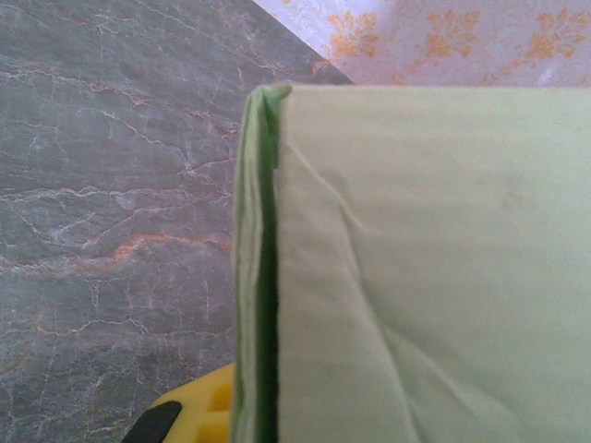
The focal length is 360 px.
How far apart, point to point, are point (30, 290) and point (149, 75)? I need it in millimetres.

It's about 152 millimetres.

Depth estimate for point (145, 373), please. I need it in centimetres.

The depth is 17.2 centimetres.

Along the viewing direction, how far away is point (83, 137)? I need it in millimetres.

The camera is 196 millimetres from point (83, 137).

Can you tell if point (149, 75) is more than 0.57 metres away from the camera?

No

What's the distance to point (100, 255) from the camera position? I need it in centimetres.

I'd estimate 18.0 centimetres.

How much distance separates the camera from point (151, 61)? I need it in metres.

0.244 metres from the camera.

